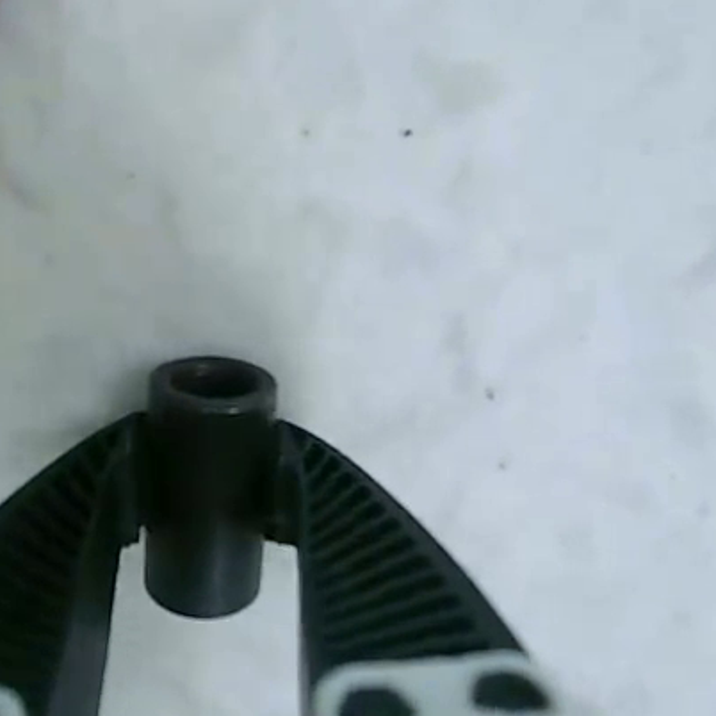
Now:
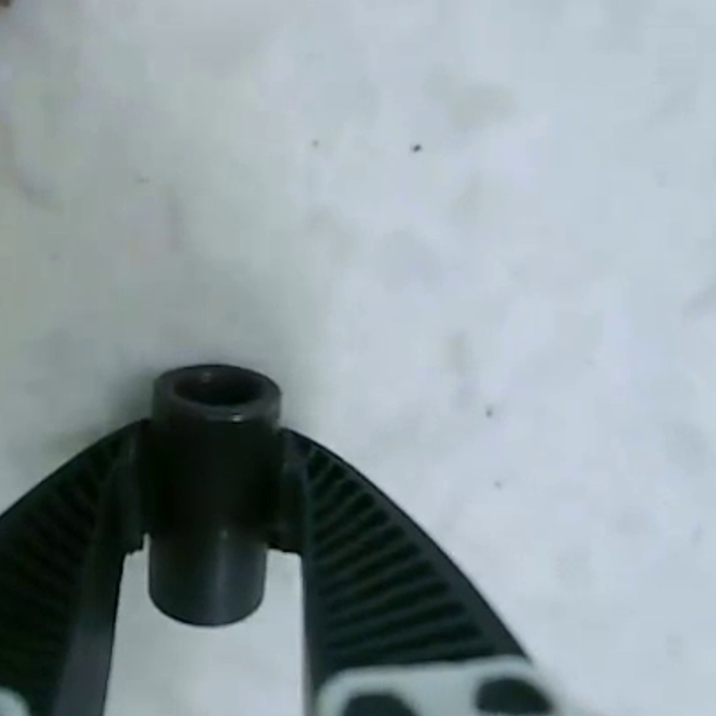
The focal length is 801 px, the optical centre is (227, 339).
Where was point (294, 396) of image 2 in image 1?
[290, 387]
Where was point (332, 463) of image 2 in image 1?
[328, 456]
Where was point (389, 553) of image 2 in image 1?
on the gripper
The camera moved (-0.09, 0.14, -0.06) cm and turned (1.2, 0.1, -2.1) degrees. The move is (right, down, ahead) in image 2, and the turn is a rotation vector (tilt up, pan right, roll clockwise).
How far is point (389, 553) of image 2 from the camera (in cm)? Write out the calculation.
Same point in image 1: it moves with the camera, so can't triangulate
Depth by eye: about 10.1 cm
